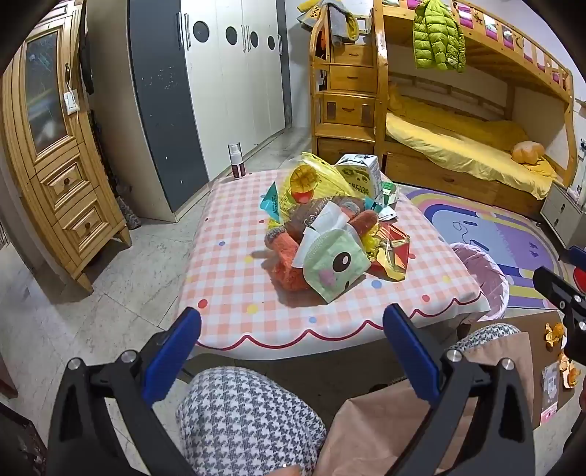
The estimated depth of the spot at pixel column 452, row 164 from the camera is 111.3 centimeters.
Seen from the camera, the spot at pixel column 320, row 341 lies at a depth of 24.1 centimeters.
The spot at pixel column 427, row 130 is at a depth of 124.7 centimeters.
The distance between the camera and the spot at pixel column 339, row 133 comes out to 138.1 centimeters.
